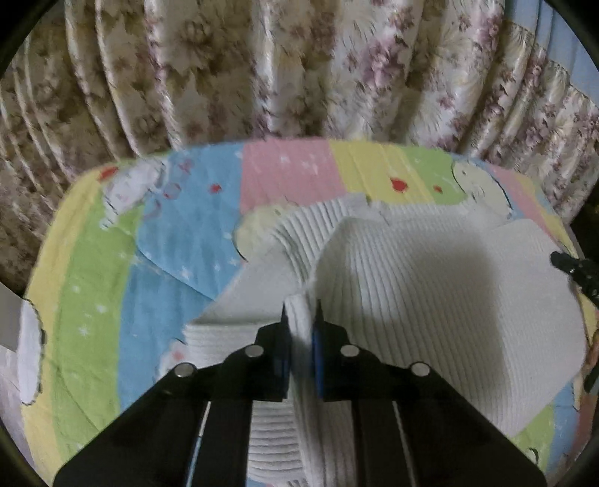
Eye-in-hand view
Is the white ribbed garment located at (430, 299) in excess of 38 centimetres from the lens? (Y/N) N
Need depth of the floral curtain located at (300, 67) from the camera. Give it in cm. 37.2 centimetres
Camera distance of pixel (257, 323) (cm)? 14.3 centimetres
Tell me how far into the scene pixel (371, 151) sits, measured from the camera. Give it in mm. 293 millimetres
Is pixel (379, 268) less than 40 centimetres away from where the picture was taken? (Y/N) Y
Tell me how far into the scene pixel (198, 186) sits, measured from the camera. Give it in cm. 23.7 centimetres
